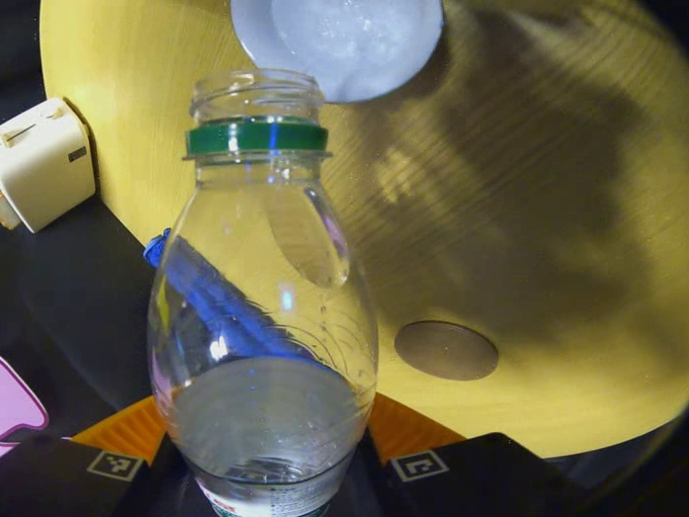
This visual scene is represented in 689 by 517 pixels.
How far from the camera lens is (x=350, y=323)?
79mm

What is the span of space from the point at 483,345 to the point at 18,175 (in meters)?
0.59

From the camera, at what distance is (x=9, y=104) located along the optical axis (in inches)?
8.97

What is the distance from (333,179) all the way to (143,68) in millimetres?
205

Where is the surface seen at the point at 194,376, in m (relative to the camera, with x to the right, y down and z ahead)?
(-0.035, 0.034, 0.066)

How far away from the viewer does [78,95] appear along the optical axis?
25.4 centimetres

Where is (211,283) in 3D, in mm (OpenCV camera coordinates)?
(-29, 7, 66)

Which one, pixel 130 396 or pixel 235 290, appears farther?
pixel 130 396

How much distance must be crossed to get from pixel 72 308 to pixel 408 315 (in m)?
0.46

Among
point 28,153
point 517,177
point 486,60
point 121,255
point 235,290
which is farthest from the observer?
point 121,255

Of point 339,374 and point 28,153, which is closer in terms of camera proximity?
point 339,374

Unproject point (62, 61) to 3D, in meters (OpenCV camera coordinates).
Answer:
(-0.349, -0.304, 0.210)

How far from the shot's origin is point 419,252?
0.22 meters

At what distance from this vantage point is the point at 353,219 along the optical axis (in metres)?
0.23

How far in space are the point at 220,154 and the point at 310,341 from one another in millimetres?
55

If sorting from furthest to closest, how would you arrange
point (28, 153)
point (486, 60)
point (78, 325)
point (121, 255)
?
point (121, 255), point (78, 325), point (28, 153), point (486, 60)

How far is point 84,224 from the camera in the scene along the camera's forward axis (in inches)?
16.10

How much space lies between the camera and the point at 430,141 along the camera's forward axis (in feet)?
0.52

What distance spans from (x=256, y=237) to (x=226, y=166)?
21 millimetres

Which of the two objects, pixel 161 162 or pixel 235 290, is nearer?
pixel 235 290

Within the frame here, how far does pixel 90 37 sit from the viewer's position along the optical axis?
167 millimetres

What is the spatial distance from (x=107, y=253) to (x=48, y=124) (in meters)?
0.27

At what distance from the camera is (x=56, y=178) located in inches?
12.19
